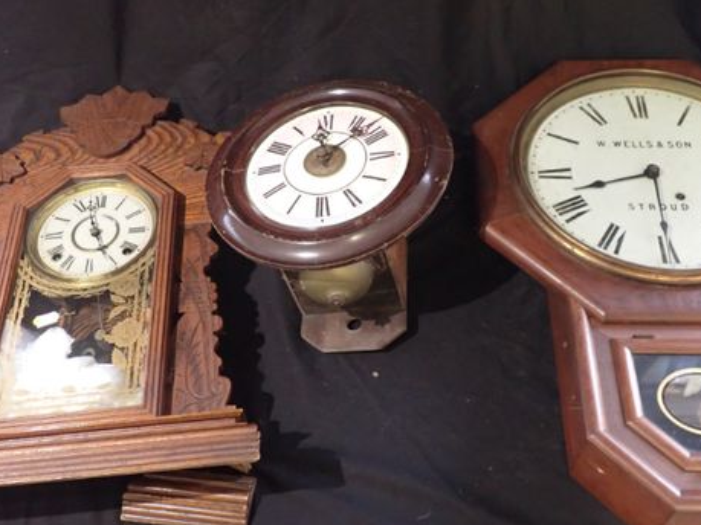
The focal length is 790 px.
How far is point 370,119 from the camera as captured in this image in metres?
1.04

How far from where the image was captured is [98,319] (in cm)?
106

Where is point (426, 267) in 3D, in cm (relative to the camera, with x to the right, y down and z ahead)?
(11, 1, 118)

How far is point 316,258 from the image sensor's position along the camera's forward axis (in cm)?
92

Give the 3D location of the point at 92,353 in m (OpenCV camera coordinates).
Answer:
(-0.33, 0.12, 1.04)

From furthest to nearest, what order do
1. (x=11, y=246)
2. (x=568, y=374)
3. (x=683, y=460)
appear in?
(x=11, y=246) → (x=568, y=374) → (x=683, y=460)

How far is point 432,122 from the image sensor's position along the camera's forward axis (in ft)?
3.28

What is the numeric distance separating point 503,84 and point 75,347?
2.45ft

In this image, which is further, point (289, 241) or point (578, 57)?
point (578, 57)

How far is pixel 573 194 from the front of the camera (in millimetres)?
1026

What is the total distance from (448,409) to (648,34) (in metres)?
0.67

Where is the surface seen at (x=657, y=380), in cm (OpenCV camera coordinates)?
(34, 13, 88)

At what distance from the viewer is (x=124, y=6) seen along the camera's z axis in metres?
1.28

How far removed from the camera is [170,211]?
44.7 inches

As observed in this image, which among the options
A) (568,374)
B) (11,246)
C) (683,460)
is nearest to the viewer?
(683,460)

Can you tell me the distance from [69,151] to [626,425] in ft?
2.94

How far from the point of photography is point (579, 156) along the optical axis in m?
1.06

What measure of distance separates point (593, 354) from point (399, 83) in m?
0.57

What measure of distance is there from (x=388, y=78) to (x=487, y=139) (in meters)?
0.26

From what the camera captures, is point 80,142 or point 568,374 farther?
point 80,142

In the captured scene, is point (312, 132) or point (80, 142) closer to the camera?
point (312, 132)

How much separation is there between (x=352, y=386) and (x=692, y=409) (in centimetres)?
43

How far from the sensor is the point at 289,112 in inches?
42.1
